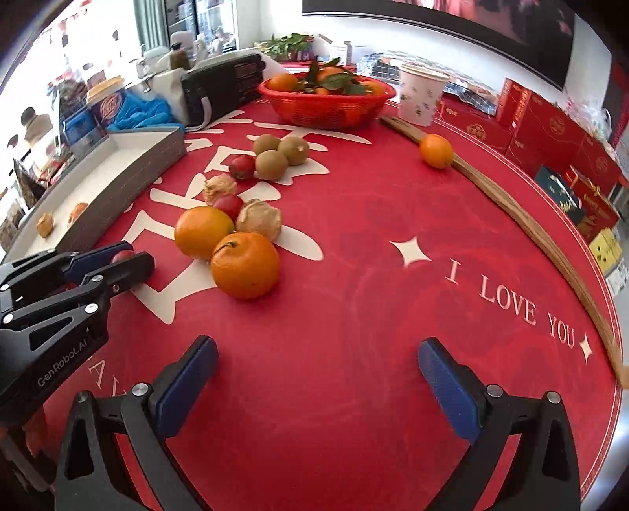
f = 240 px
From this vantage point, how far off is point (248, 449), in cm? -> 8 cm
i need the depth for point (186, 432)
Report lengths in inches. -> 3 in
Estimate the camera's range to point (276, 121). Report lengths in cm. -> 26 cm
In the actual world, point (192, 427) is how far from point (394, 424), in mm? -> 96 mm
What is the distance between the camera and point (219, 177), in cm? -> 16 cm
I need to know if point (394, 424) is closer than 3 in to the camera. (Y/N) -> N
